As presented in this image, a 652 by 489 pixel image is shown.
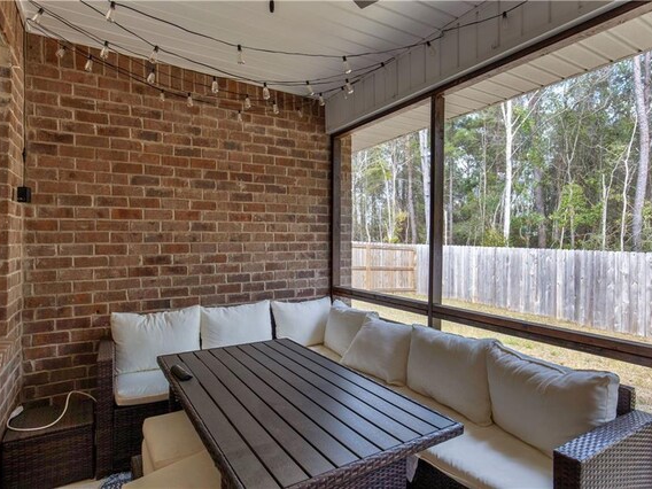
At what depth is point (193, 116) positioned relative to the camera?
326cm

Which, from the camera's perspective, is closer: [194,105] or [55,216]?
[55,216]

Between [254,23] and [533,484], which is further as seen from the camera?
[254,23]

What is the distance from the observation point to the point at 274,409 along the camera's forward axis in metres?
1.64

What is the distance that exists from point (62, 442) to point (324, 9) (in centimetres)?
311

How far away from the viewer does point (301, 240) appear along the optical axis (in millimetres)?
3842

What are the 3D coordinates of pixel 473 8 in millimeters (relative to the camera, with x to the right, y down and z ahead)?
(921, -1475, 2368)

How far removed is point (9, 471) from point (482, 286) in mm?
3315

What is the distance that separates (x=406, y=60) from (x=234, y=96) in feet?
5.12

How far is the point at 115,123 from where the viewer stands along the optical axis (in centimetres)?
294

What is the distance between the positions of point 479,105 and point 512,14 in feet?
3.14

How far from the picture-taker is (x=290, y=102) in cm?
378

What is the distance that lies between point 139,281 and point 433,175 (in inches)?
97.5

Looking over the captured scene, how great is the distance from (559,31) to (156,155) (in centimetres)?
289

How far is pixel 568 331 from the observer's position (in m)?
2.04

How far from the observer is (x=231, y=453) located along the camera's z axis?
1273 mm

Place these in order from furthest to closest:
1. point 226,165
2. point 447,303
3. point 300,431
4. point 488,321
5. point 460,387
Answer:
point 226,165
point 447,303
point 488,321
point 460,387
point 300,431

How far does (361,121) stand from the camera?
3.61 meters

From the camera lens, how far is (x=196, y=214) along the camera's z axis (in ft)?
10.7

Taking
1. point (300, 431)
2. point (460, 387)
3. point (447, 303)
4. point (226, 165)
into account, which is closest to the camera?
point (300, 431)

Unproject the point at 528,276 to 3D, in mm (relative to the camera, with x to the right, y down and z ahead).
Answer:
(1457, 227, 2734)

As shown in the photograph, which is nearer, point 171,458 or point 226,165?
point 171,458

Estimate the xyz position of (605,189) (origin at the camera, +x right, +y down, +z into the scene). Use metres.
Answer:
(1.68, -0.33, 2.29)
